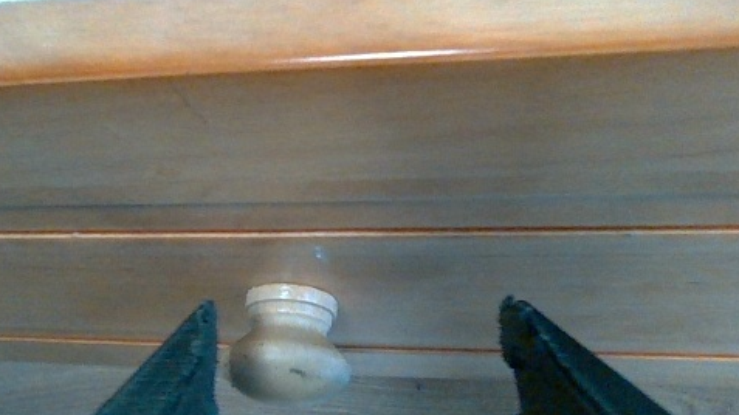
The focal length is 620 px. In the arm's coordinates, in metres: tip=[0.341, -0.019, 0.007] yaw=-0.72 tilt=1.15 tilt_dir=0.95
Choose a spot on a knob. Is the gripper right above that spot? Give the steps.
Knob: pixel (288, 344)
Going straight down, the gripper lands at: (364, 353)
Gap right in the image ≈ -0.013 m
Gap up in the image ≈ 0.000 m
Image right, in the arm's axes = (cos(yaw), sin(yaw)) = (cos(-0.72), sin(-0.72)) = (0.752, -0.659)
Image up, in the arm's axes = (-sin(yaw), cos(yaw)) = (0.659, 0.752)
Move = gap right * image right + gap up * image up = -0.013 * (0.752, -0.659) + 0.000 * (0.659, 0.752) = (-0.010, 0.009) m
Target = tip + move = (0.341, -0.019) + (-0.010, 0.009) = (0.331, -0.010) m
Length of the move = sqrt((-0.010)^2 + 0.009^2) = 0.013 m
Lined up (within 0.02 m)? 0.013 < 0.02, so yes
